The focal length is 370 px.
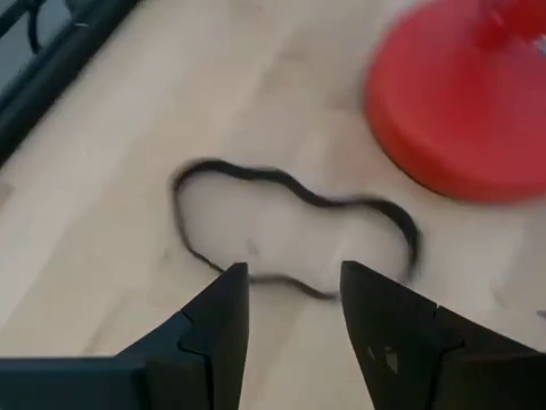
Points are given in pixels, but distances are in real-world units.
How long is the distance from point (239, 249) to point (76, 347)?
0.101 meters

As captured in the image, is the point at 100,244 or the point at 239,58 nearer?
the point at 100,244

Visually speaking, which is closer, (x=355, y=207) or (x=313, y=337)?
(x=313, y=337)

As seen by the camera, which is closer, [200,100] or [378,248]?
[378,248]

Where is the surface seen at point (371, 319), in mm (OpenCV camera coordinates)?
(22, 26, 84)

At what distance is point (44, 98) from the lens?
0.766 feet

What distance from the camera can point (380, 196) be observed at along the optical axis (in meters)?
0.224

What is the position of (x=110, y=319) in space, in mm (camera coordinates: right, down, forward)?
(-88, 62, 195)

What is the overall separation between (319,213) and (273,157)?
0.045 m

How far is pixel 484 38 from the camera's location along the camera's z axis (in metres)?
0.229

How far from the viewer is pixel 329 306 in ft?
0.661

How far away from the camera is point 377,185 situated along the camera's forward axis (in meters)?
0.227

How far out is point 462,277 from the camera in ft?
0.687

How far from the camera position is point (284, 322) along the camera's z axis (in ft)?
0.649

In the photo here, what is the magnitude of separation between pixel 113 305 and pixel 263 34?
0.205 metres

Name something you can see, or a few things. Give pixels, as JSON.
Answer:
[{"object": "rubber band", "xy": [288, 228]}]

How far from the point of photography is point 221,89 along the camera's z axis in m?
0.246

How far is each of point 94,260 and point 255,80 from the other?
153 mm
